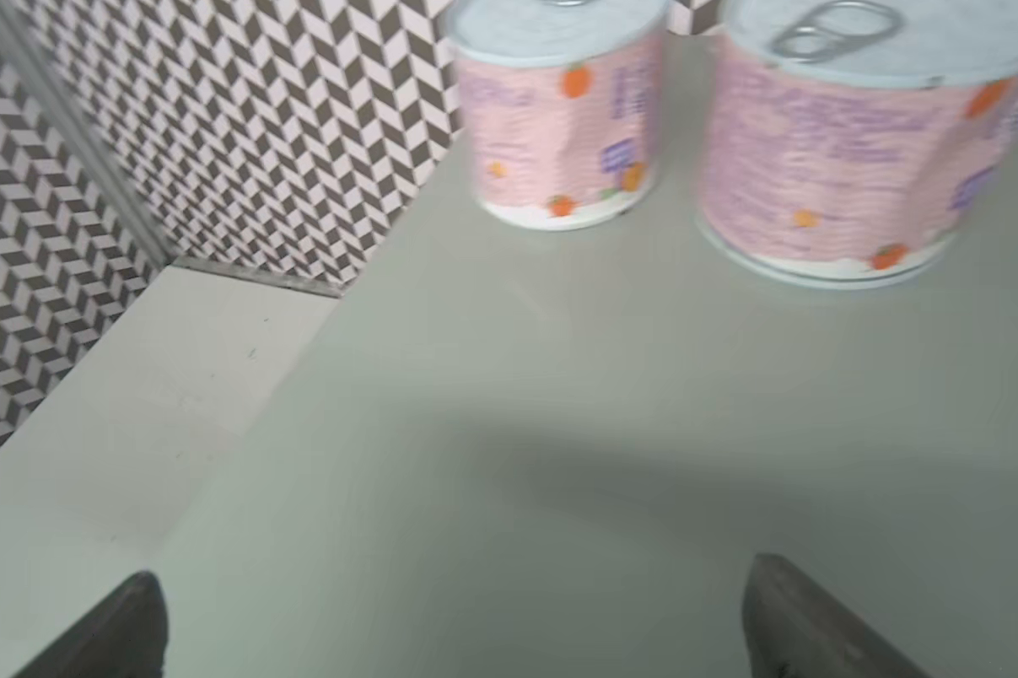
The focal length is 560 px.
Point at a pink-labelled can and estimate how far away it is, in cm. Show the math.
Location: (556, 32)
Endpoints: (458, 91), (659, 91)
Apparent span = 659 − 458 = 201 px
True span ≈ 6.4 cm
Depth = focal length × true span ÷ apparent span = 560 × 6.4 ÷ 201 = 17.8 cm
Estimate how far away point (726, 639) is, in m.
0.111
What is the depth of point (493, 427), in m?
0.152
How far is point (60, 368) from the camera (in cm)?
79.9
